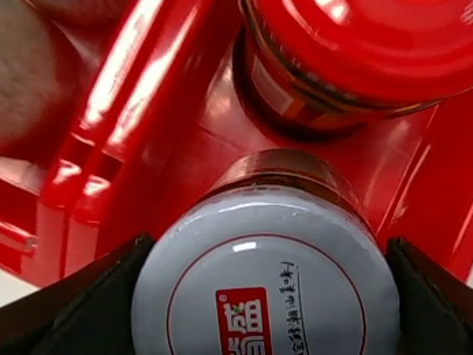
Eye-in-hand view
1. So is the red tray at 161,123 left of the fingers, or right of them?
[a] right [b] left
b
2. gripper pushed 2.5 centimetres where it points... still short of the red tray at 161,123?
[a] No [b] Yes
b
